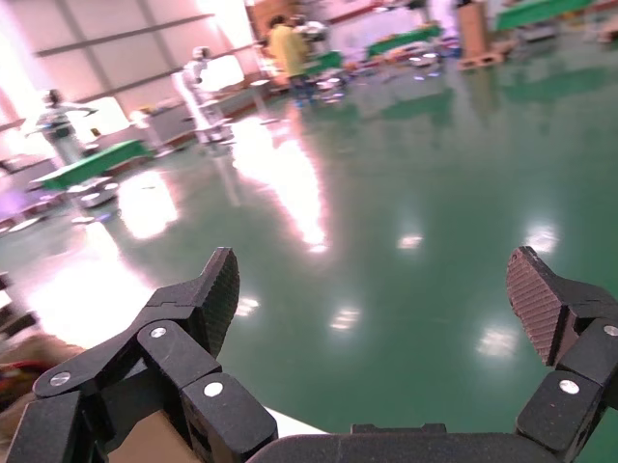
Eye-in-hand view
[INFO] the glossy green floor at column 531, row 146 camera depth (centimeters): 330.1
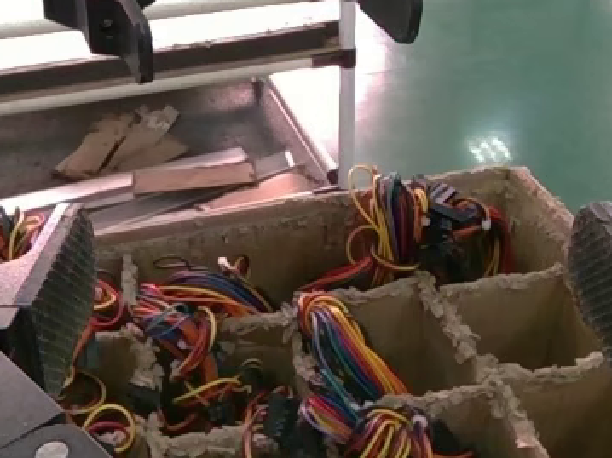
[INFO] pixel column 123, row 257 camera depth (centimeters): 50.1
